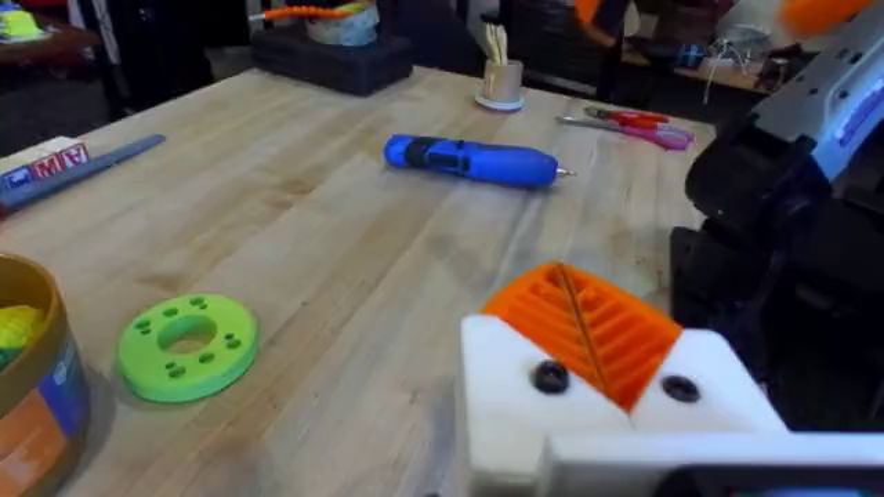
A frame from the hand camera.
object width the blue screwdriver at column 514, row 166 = 4cm
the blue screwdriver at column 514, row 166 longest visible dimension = 23cm
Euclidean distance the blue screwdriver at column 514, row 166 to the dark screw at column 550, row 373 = 48cm
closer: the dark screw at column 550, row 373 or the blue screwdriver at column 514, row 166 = the dark screw
